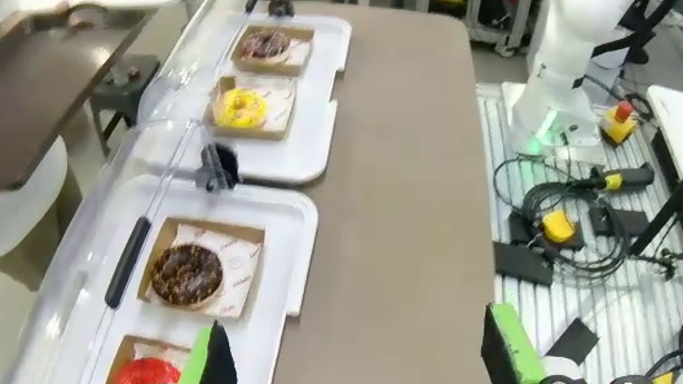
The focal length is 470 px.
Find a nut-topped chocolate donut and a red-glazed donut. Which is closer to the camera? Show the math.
Nut-topped chocolate donut: pixel (185, 278), depth ~ 56.2 cm
Red-glazed donut: pixel (142, 374), depth ~ 48.0 cm
Depths: 48.0 < 56.2
Closer to the camera: red-glazed donut
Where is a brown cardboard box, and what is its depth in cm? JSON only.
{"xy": [304, 35], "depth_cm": 92.4}
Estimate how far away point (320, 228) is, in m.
0.652
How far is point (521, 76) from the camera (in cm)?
238.6
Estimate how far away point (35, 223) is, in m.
0.795
